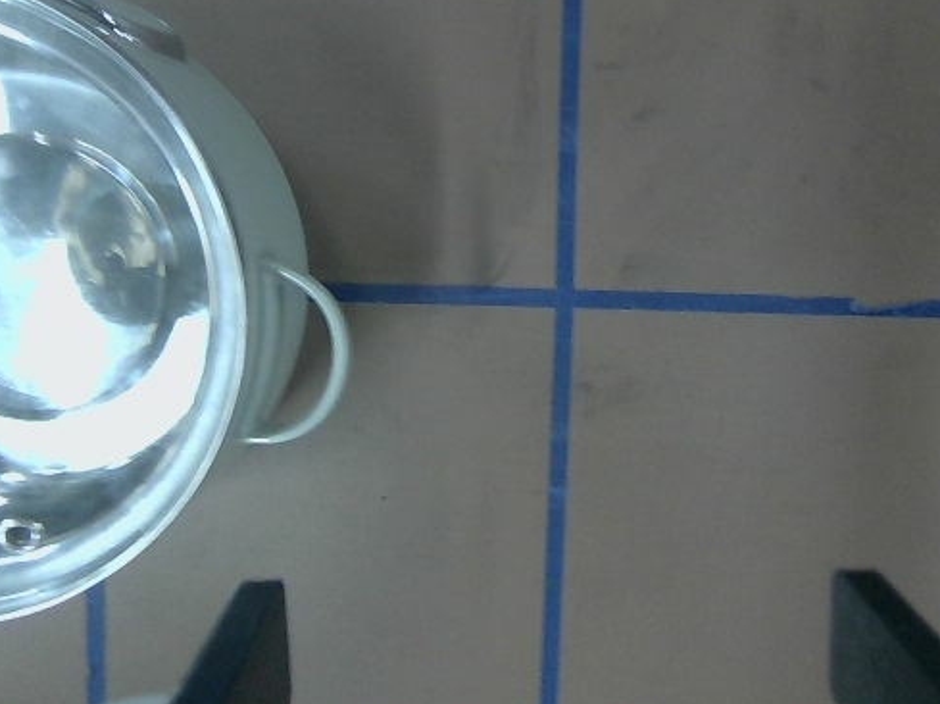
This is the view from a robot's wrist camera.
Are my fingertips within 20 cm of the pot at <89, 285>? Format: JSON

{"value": false}

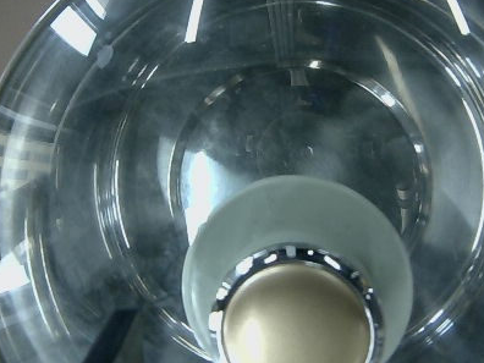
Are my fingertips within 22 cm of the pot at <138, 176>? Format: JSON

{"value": true}

